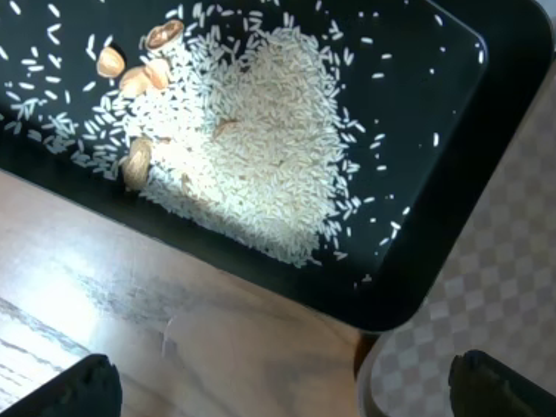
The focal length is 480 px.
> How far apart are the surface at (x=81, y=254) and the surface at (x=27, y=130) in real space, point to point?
0.068 meters
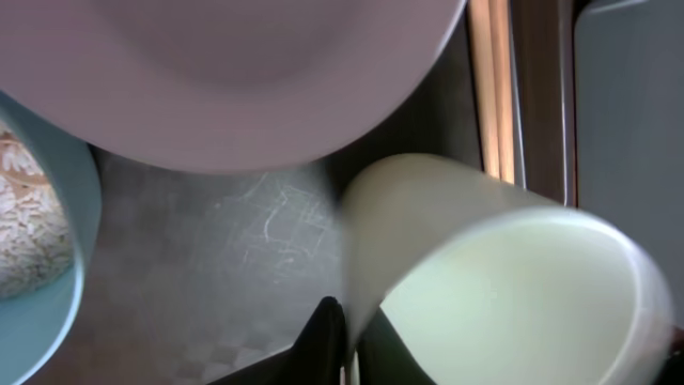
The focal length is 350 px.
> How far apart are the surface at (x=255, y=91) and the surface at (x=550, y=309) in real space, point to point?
0.129 meters
